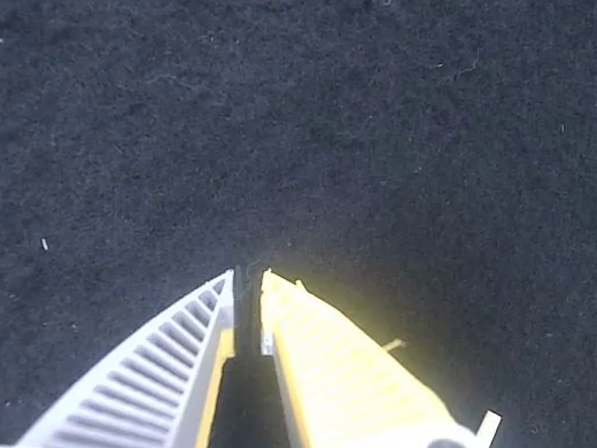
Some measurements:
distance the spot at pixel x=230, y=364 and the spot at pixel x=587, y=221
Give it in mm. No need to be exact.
135 millimeters
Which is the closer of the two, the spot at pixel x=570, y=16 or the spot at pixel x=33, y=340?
The spot at pixel x=33, y=340
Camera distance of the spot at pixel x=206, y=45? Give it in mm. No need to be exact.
149 millimeters
